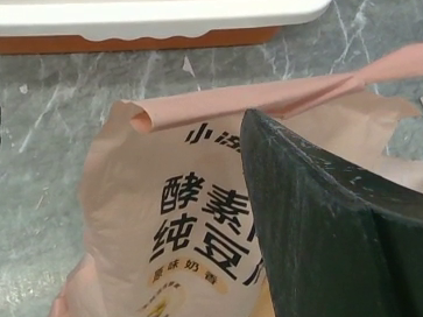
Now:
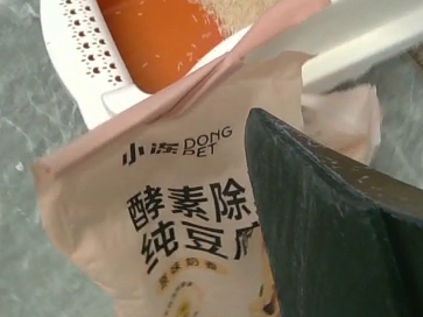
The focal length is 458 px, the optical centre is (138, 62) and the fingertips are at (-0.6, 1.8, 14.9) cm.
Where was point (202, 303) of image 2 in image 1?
[177, 308]
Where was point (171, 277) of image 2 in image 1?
[165, 273]
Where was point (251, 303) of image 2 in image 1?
out of view
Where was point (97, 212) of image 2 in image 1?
[137, 179]
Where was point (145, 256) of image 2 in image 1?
[155, 243]
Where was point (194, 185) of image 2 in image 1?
[241, 193]
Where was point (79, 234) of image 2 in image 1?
[111, 195]
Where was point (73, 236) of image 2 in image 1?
[106, 194]
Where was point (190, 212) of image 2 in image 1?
[223, 218]
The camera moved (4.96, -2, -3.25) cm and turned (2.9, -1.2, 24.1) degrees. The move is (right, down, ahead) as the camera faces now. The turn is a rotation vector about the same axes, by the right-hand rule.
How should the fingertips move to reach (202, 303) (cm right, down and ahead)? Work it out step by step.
Match in image 1: (177, 308)
Lens distortion: small
With the camera's turn undone = (177, 308) rotated by (-2.9, 1.2, -24.1) degrees = (293, 298)
Disparity in x = 293 - 202 = 91 px
Pixels from centre = 293 - 138 = 155 px
Depth = (focal length * move right - pixels from centre * move ahead) / disparity = (458 * 4.96 - 155 * (-3.25)) / 91 = (2271.68 - (-503.75)) / 91 = 2775.43 / 91 = 30.5 cm
Right of the camera: about 4.3 cm
Down from the camera: about 16.3 cm
Offset = (right, down, depth) - fingertips = (4.3, 16.3, 30.5) - (-0.6, 1.8, 14.9) = (4.9, 14.5, 15.6) cm
Would closing now pinch that exact spot? no
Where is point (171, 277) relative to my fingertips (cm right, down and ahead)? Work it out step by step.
Match in image 1: (165, 273)
Lens distortion: small
With the camera's turn undone = (165, 273) rotated by (-2.9, 1.2, -24.1) degrees = (266, 269)
Disparity in x = 266 - 171 = 95 px
Pixels from centre = 266 - 138 = 128 px
Depth = (focal length * move right - pixels from centre * move ahead) / disparity = (458 * 4.96 - 128 * (-3.25)) / 95 = (2271.68 - (-416)) / 95 = 2687.68 / 95 = 28.3 cm
Right of the camera = (x - centre x) * depth / focal length = (171 - 138) * 28.3 / 458 = 2.0 cm
Down from the camera = (y - centre y) * depth / focal length = (277 - 62) * 28.3 / 458 = 13.3 cm
Offset = (right, down, depth) - fingertips = (2.0, 13.3, 28.3) - (-0.6, 1.8, 14.9) = (2.6, 11.5, 13.4) cm
Would closing now pinch that exact spot? no
